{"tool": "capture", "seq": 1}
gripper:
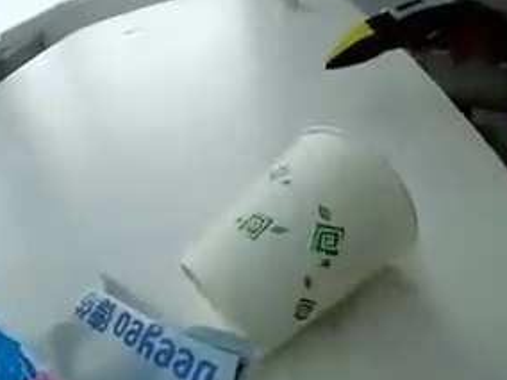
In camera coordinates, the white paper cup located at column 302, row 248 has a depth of 13.2 cm.
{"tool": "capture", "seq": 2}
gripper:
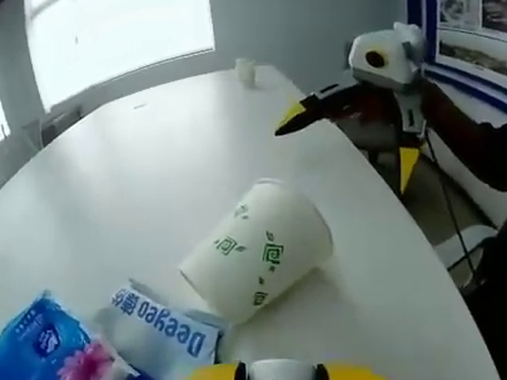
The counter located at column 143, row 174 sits 40.1 cm from the camera.
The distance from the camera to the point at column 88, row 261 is 24.8 cm.
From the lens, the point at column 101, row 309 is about 16.6 cm away.
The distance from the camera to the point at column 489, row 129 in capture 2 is 29.9 cm.
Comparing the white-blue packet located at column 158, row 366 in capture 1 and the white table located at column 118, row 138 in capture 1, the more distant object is the white table.
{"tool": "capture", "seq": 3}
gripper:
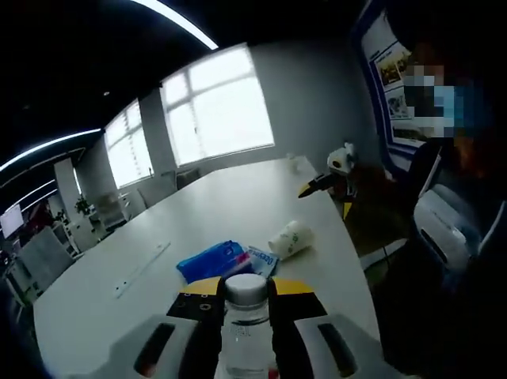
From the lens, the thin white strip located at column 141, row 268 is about 41.3 cm away.
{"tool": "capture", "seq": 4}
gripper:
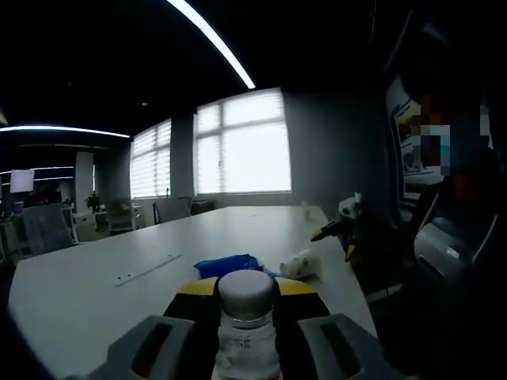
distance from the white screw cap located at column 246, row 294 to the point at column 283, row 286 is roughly 2.5 cm
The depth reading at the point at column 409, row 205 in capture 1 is 14.3 cm.
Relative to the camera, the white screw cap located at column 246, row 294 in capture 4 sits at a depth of 8.7 cm.
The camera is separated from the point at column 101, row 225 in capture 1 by 26.2 cm.
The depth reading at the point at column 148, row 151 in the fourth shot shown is 338.5 cm.
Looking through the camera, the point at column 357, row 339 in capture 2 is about 14.1 cm away.
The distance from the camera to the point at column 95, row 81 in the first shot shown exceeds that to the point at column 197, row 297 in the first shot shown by 41.1 cm.
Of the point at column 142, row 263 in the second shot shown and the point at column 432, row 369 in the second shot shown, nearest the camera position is the point at column 432, row 369 in the second shot shown.
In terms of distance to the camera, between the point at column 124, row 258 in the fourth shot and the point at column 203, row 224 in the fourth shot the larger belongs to the point at column 203, row 224 in the fourth shot.
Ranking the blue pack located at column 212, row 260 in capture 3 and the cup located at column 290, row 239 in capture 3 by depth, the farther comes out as the cup.
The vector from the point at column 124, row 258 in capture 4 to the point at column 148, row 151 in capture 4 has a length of 380.1 cm.
